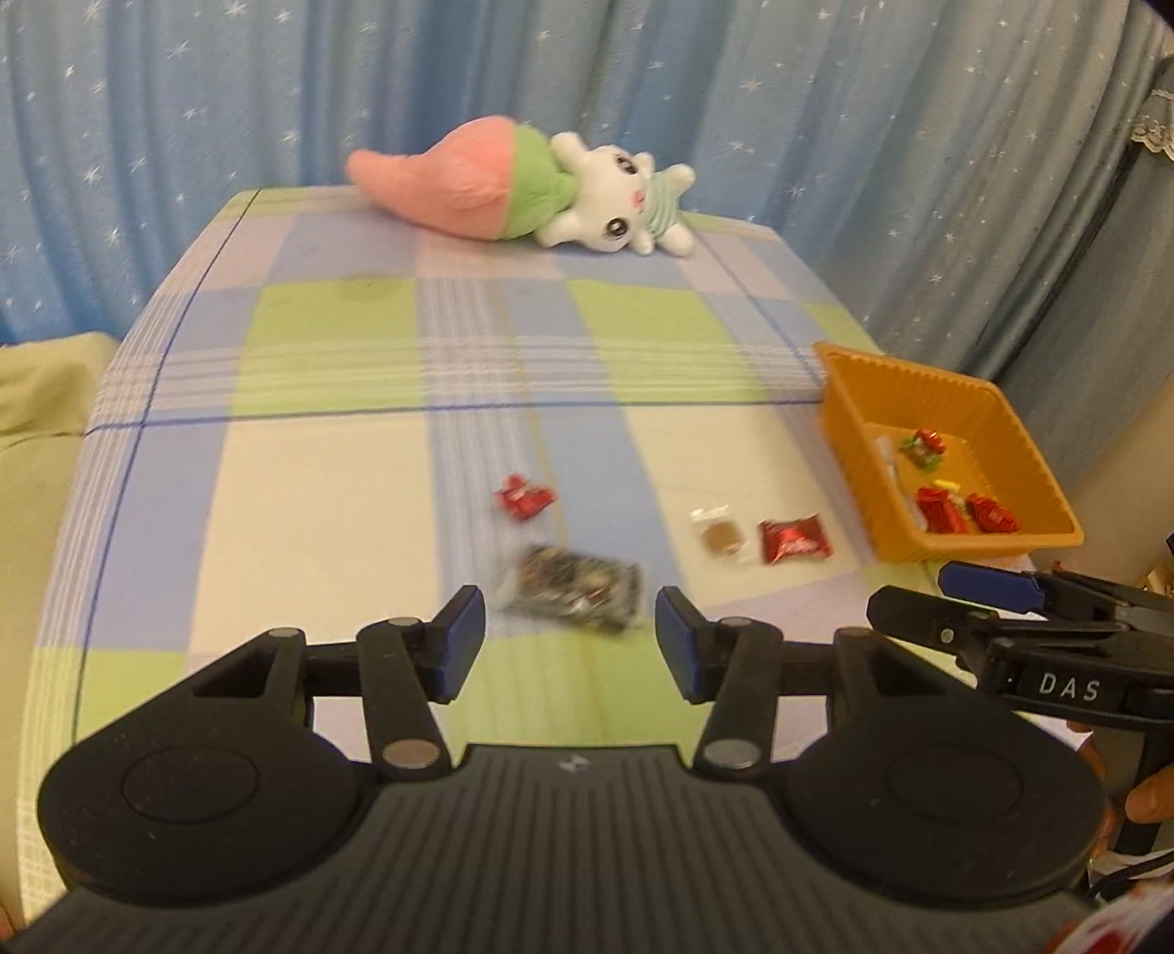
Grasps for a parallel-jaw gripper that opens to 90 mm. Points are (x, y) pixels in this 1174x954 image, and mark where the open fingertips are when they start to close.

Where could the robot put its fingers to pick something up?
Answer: [[516, 545], [641, 637]]

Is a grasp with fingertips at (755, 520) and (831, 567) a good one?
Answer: No

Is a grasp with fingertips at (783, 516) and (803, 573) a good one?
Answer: Yes

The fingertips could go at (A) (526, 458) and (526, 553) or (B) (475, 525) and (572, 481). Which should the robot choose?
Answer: B

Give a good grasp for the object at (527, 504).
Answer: [[497, 537], [547, 467]]

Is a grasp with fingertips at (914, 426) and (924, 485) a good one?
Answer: No

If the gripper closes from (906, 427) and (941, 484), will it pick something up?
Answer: No

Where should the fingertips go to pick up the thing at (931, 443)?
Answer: [[898, 461], [947, 459]]

